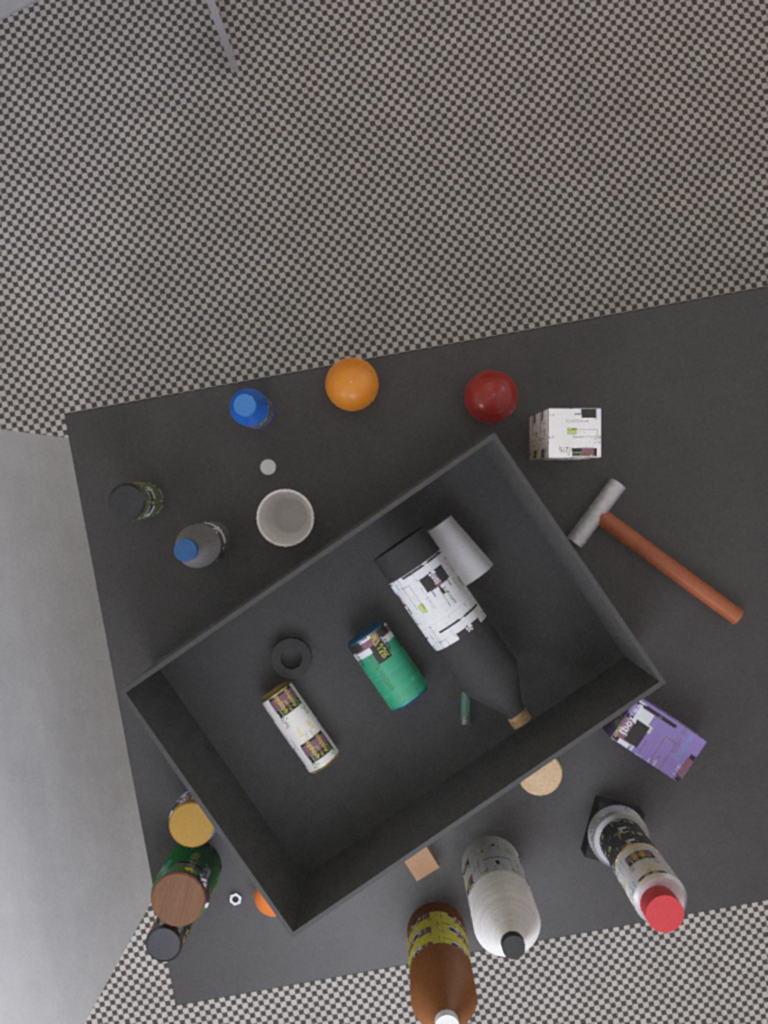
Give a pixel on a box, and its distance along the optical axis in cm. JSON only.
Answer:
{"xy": [565, 434], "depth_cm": 152.7}

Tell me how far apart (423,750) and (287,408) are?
0.554 metres

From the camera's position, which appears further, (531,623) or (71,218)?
(71,218)

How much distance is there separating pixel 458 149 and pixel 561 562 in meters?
1.077

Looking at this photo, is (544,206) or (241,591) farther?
(544,206)

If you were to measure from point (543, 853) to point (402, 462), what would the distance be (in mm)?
629

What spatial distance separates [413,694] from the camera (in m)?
1.679

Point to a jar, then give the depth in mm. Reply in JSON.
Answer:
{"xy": [186, 884], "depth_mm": 1608}

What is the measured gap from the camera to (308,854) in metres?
1.751

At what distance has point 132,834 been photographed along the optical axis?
2246mm

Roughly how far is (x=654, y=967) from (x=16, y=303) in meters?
1.940

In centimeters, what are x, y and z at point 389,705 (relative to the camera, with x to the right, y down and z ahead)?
(0.8, 28.4, 169.8)

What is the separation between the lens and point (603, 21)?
7.873 feet

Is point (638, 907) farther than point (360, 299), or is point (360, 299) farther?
point (360, 299)

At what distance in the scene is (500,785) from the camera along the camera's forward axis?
1.549 m

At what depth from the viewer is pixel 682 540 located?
174.0cm

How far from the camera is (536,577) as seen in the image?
5.704 feet

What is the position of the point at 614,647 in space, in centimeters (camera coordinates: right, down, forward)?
(34.7, 20.4, 174.2)

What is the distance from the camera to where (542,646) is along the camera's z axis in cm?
174.2
